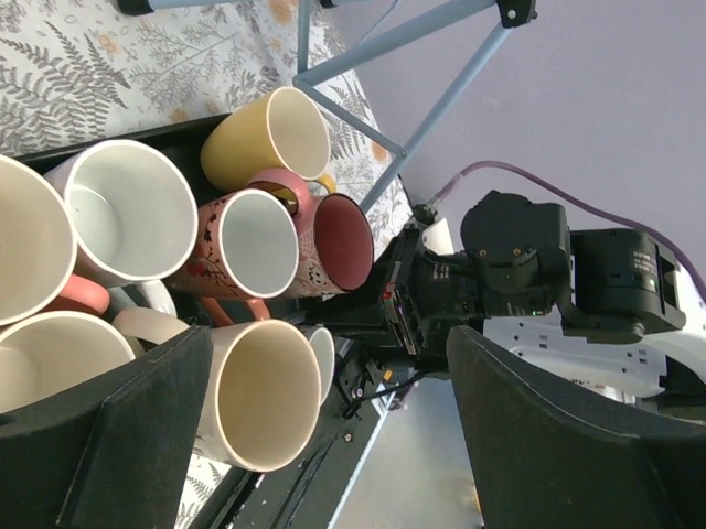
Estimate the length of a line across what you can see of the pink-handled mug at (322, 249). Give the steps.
Physical span ≈ 10.2 cm
Edges: (299, 176), (337, 294)
Span in pixels = sqrt((337 - 299)^2 + (294 - 176)^2) = 124 px
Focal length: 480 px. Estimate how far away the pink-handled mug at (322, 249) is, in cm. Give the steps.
Depth = focal length * physical span / span in pixels = 480 * 10.2 / 124 = 39.5 cm
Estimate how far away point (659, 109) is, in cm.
61.9
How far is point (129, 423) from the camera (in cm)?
8.8
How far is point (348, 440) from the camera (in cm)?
56.2
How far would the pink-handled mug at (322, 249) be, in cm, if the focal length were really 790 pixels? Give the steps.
Depth = focal length * physical span / span in pixels = 790 * 10.2 / 124 = 65.0 cm
